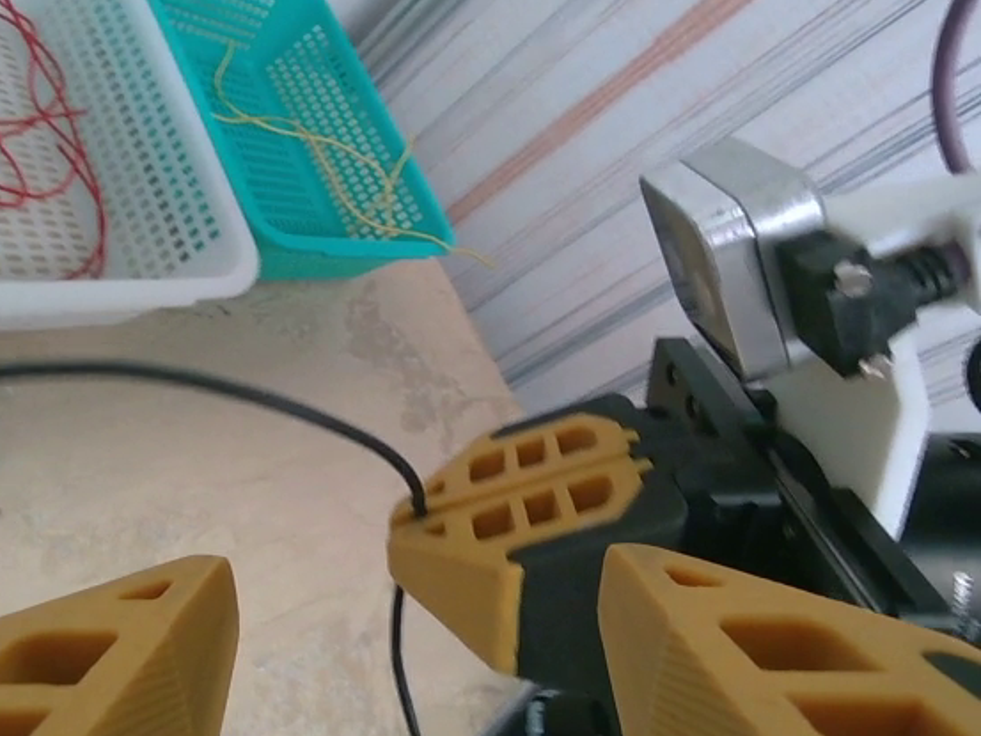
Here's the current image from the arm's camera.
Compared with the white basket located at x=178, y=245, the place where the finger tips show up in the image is lower.
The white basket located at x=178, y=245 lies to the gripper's left.
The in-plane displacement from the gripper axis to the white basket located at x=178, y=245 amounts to 15.6 cm to the left and 8.3 cm down.
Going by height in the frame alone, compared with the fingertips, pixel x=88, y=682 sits lower.
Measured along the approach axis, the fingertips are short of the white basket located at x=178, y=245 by 36.8 cm.
